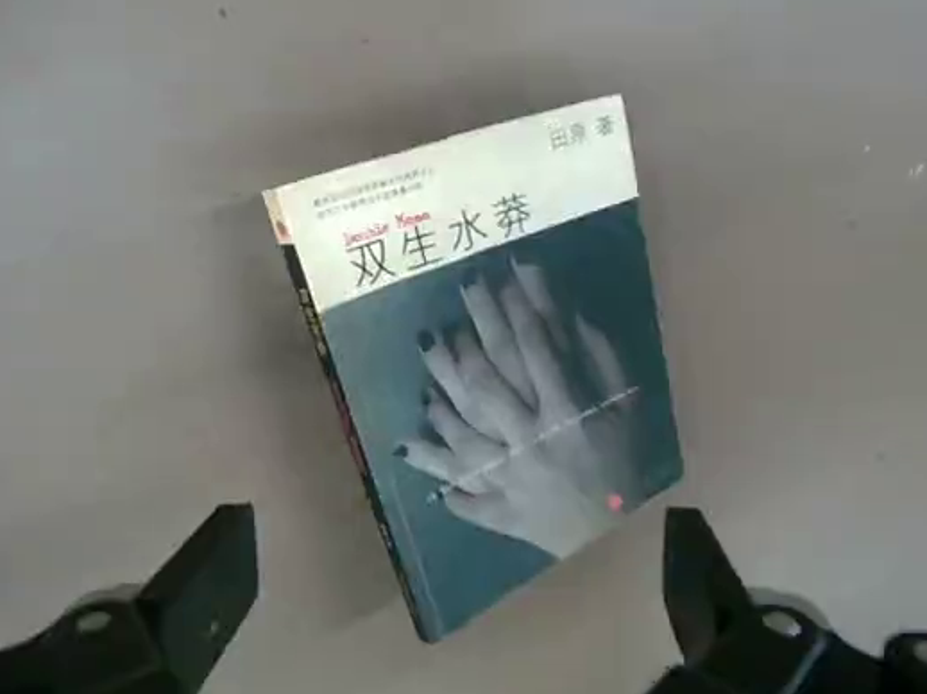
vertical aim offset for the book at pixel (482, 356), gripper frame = up 0.2 centimetres
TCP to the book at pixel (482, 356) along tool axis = 15.6 centimetres
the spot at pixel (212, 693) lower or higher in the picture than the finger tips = lower
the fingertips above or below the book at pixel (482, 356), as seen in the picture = below
